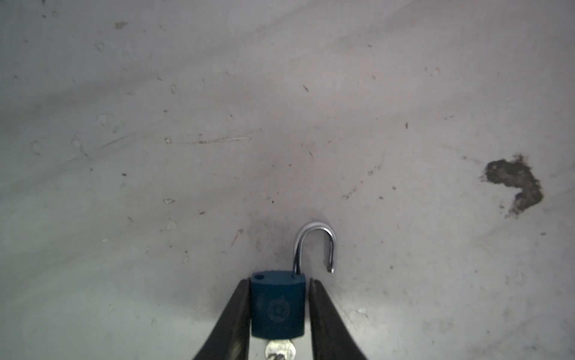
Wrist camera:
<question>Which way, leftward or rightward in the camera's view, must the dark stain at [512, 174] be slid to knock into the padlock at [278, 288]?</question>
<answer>Leftward.</answer>
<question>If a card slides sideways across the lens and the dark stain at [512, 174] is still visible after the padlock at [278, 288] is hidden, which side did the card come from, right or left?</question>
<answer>Left.</answer>
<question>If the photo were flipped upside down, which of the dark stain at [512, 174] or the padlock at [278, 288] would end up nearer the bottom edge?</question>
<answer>The dark stain.</answer>
